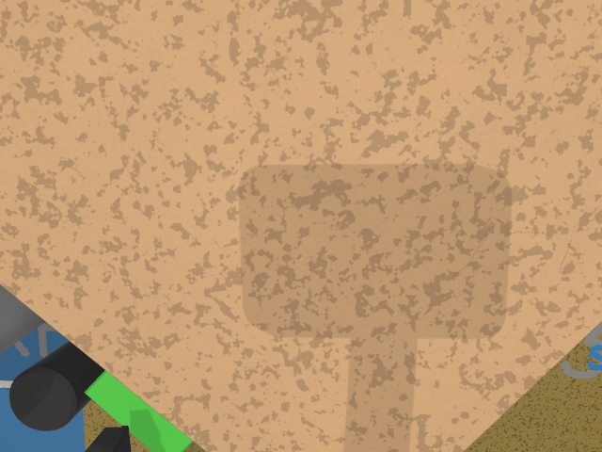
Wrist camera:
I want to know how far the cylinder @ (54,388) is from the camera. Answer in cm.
Close to 13.6 cm.

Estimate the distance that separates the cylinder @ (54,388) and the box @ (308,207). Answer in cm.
Roughly 12.5 cm in a straight line.

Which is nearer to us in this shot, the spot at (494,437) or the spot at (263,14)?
The closer one is the spot at (263,14).

